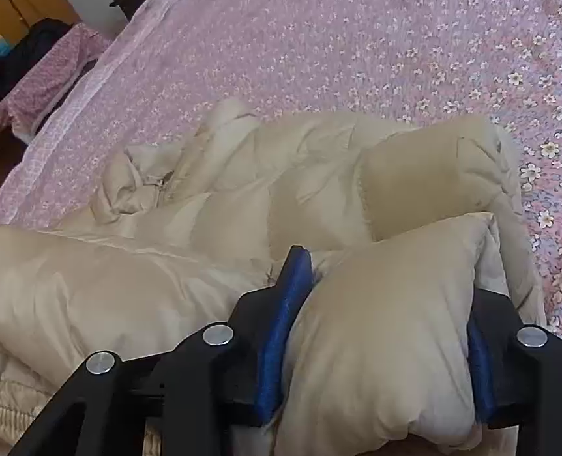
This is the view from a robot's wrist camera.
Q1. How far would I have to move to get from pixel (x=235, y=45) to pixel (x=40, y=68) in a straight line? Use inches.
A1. roughly 52.9 in

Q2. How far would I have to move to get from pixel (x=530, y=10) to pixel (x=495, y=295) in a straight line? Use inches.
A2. roughly 11.8 in

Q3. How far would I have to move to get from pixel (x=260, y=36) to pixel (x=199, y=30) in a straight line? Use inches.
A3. roughly 8.3 in

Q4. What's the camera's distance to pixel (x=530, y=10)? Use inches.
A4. roughly 10.0 in

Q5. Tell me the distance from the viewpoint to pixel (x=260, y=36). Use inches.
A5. roughly 18.4 in

